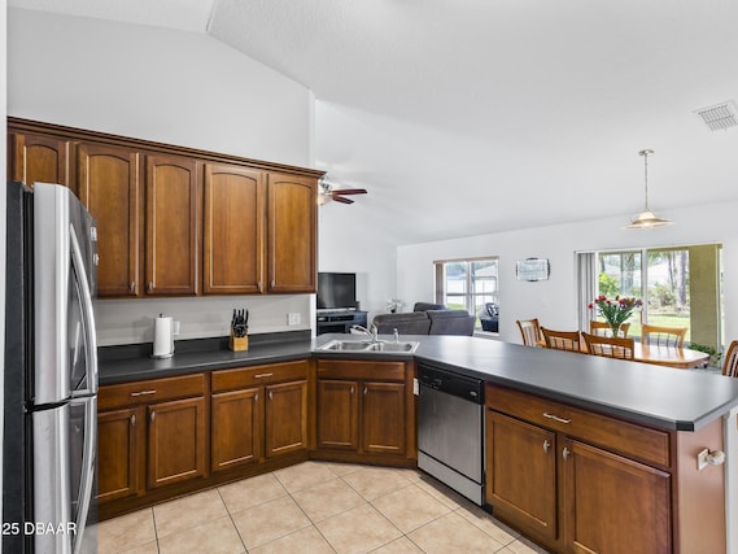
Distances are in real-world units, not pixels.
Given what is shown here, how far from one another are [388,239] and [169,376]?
713cm

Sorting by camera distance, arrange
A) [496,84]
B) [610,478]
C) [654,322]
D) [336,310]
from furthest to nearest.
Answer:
[336,310] → [654,322] → [496,84] → [610,478]

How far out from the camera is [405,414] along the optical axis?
2883 millimetres

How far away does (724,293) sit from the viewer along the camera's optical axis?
440cm

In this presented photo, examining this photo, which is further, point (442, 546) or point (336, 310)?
point (336, 310)

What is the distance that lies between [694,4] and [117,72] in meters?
3.82

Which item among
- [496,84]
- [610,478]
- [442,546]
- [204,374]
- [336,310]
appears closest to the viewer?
[610,478]

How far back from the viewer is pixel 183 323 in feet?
10.3

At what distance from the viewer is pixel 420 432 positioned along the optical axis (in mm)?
2823

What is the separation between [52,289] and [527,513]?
2.33 meters

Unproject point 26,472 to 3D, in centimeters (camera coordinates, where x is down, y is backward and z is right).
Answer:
(57, -120, -99)

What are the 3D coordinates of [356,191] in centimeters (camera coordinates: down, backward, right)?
(-121, -556, -17)

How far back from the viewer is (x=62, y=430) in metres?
1.27

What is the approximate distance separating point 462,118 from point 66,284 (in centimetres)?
358

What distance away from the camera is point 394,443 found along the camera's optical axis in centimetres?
291

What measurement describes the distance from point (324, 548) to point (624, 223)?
5398 mm

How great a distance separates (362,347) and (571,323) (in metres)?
4.13

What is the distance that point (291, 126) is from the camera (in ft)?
12.1

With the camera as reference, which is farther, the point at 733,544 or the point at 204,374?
the point at 204,374

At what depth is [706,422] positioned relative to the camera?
1.50 metres

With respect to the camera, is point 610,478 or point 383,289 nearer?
point 610,478

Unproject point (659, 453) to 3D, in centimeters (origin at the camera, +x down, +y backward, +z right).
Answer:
(71, -154, 118)

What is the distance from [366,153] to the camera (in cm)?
519
